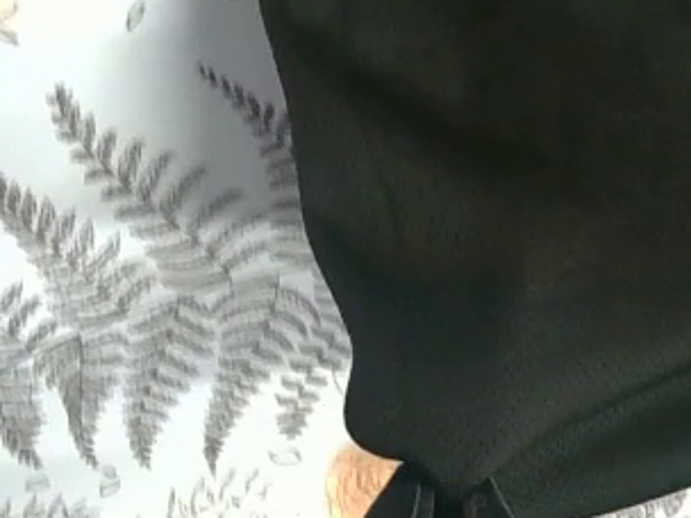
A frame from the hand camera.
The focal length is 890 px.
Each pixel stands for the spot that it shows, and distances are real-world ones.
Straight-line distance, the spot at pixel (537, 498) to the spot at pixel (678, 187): 77 mm.
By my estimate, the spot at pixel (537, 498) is 177 mm from the camera.
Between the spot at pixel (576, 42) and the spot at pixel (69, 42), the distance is 105 mm.
